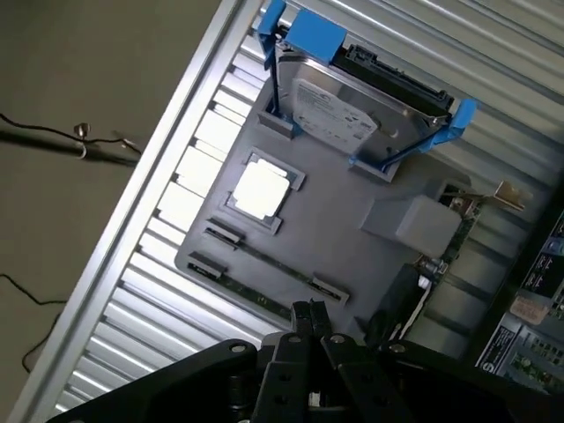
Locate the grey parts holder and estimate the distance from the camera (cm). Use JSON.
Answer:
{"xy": [352, 256], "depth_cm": 32.6}

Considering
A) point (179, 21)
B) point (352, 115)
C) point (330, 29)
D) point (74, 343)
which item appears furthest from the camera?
point (179, 21)

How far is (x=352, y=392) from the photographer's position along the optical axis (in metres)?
0.079

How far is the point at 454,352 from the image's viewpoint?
332 millimetres

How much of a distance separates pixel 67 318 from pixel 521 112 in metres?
0.485

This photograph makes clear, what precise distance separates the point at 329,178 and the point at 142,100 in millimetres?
1029

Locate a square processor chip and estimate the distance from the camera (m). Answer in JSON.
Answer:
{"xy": [260, 189], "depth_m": 0.313}

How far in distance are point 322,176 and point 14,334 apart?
1.382m

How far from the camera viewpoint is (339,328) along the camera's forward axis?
32.6 cm

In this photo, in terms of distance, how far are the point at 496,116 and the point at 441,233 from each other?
8.23 inches

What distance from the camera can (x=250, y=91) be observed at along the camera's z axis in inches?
13.11

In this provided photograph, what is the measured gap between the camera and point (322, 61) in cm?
17.4

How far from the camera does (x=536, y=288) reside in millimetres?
295

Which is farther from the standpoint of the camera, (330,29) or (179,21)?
(179,21)

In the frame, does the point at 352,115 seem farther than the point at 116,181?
No

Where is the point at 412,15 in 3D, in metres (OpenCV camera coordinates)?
(0.125, -0.190, 0.326)

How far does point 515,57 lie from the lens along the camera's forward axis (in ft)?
1.062

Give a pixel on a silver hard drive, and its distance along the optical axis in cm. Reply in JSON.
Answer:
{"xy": [352, 109], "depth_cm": 20.9}

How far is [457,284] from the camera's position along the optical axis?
334 mm

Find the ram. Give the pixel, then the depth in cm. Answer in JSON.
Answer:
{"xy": [265, 262], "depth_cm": 31.8}

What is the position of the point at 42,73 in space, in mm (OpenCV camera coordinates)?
(-819, -487, 1177)
